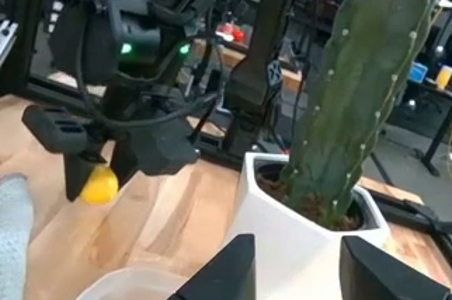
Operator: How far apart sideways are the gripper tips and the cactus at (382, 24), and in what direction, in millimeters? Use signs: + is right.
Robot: +74
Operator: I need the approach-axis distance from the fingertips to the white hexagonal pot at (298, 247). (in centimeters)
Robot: 22.6
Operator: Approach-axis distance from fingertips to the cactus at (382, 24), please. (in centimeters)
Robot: 25.1
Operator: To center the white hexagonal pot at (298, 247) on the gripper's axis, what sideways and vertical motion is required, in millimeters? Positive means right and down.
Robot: (+15, +125)
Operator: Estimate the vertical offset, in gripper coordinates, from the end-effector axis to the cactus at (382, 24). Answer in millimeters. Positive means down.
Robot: -44
